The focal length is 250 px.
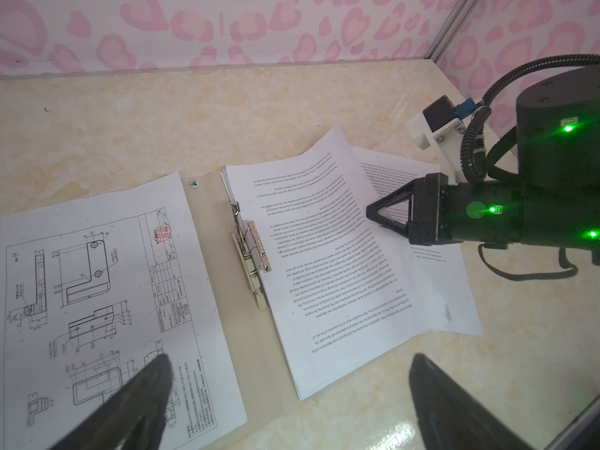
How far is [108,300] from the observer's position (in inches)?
10.82

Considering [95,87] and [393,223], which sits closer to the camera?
[393,223]

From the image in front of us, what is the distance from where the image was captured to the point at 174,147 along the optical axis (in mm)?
389

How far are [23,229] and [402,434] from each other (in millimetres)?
494

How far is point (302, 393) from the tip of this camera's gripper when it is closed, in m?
0.226

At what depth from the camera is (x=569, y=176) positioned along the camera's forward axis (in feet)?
0.609

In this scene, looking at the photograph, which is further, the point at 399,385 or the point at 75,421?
the point at 399,385

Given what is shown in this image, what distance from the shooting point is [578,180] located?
185mm

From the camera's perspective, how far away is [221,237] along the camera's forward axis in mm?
339

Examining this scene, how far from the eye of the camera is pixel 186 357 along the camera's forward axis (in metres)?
0.270

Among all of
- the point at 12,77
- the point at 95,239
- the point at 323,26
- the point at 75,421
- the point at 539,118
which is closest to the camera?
the point at 539,118

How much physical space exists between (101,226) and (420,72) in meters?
0.765

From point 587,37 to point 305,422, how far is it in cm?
79.2

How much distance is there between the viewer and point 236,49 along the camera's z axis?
0.520 meters

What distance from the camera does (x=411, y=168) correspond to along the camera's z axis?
49.5cm

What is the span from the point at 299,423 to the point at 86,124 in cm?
48.1

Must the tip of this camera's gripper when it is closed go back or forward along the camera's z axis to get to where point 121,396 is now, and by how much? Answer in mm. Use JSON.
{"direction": "back", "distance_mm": 24}

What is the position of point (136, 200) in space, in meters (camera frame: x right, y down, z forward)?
(-0.223, -0.031, 0.333)

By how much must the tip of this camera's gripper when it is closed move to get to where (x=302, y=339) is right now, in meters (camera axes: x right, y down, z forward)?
(0.007, 0.080, 0.213)

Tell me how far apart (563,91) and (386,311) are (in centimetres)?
26.8

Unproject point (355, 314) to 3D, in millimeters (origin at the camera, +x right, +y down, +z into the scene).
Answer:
(73, 111, 338)

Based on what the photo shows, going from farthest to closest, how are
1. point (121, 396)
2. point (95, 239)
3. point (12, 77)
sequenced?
point (12, 77), point (95, 239), point (121, 396)

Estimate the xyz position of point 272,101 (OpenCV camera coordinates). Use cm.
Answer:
(-5.6, -22.5, 48.8)

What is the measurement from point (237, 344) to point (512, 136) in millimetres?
321

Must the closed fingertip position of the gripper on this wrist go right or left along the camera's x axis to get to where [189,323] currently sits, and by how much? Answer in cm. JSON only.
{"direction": "left", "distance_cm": 12.2}

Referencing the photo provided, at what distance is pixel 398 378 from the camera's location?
316 millimetres

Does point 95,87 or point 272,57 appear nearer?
point 95,87
